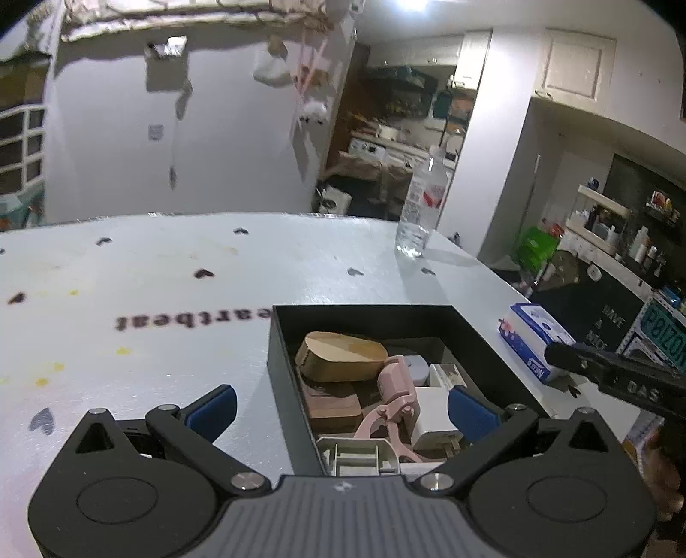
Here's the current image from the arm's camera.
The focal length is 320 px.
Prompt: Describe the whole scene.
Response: A gripper with blue pads reaches toward an open black box of small wooden, pink and white items on a white table decorated with hearts. A clear bottle and a blue and white box are also on the table. Behind it are white walls, cabinets and cluttered shelves.

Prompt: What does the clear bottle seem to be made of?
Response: Clear plastic

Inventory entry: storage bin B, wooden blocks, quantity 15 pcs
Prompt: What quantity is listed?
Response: 15 pcs

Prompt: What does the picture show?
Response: A black open box holding assorted small items sits on a white table, with a two-fingered gripper in front of it.

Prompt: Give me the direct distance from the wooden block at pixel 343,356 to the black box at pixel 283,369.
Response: 6.0 centimetres

